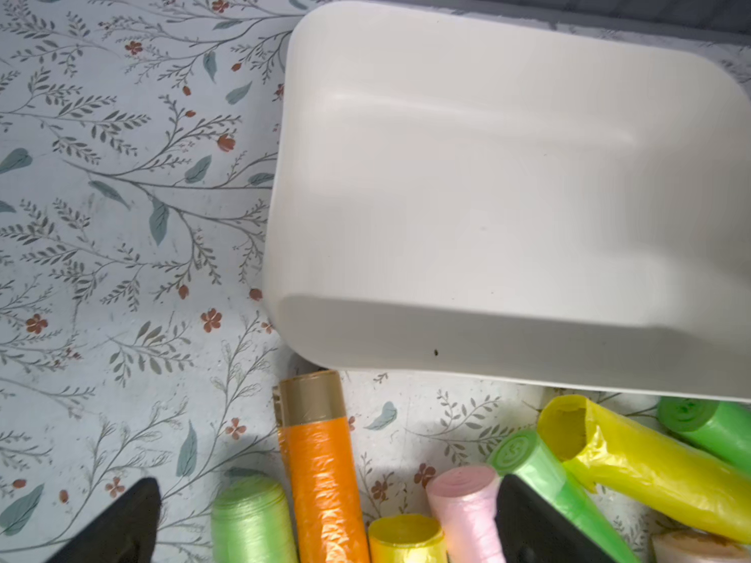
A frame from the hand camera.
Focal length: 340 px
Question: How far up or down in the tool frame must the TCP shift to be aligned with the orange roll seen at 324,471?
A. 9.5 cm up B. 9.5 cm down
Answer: B.

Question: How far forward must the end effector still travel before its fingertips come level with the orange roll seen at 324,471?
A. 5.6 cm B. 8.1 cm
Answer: B.

